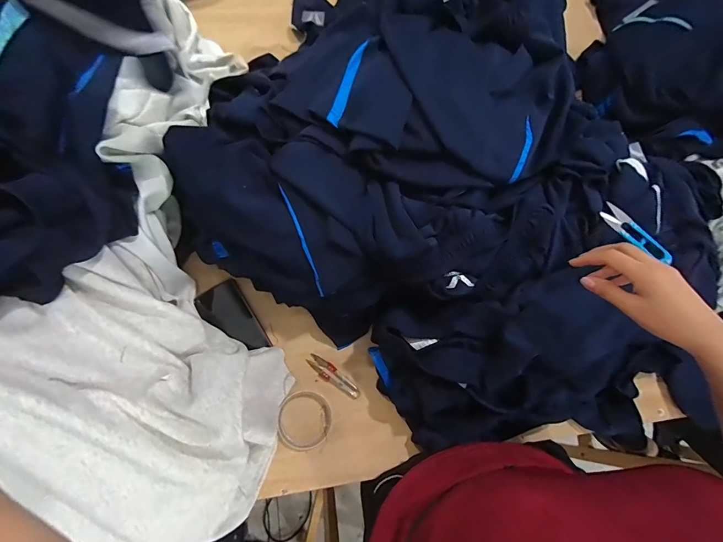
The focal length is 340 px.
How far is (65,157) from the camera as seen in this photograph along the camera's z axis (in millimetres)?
453

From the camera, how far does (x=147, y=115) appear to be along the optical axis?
1.683 ft

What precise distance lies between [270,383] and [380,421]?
0.619ft

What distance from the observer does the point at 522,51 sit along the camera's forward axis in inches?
19.64

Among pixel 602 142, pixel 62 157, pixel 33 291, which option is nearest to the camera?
pixel 33 291

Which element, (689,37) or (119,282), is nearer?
(119,282)

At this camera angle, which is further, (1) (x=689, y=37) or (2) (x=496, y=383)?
(1) (x=689, y=37)

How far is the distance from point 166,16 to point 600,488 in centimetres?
94.3

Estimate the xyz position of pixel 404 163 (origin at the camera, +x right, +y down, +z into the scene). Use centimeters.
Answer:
(5.7, -14.3, 45.2)

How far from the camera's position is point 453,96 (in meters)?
0.473

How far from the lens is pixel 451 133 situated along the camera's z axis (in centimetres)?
46.3

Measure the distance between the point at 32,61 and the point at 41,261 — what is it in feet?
0.967

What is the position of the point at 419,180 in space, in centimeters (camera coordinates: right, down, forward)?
(7.8, -12.1, 45.7)

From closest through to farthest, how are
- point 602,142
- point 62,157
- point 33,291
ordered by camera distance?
point 33,291 < point 62,157 < point 602,142

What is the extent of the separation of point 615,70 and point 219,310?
97.5 cm

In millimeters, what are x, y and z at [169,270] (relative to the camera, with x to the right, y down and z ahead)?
(-307, 0, 545)

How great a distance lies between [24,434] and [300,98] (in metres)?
0.536

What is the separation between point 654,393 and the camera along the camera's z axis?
0.583 meters

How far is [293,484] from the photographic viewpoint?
52.8 cm

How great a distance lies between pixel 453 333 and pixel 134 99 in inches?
23.03

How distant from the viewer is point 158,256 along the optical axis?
0.528 metres

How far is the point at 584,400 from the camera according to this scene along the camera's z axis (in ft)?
1.807

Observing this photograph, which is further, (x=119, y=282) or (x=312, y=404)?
(x=312, y=404)
